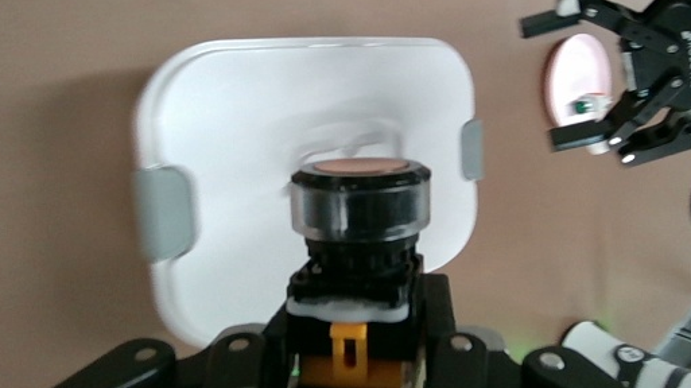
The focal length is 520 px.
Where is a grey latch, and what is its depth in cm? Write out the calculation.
Location: (162, 187)
Edges: (160, 168), (171, 257)
Size in the image = √((171 - 160)² + (257 - 168)²) = 90 px
Real size ≈ 6.4 cm
Distance = focal length · real size / size in the image = 520 · 6.4 / 90 = 37.0 cm
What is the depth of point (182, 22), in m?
0.509
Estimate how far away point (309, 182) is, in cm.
12.3
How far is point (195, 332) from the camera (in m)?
0.382
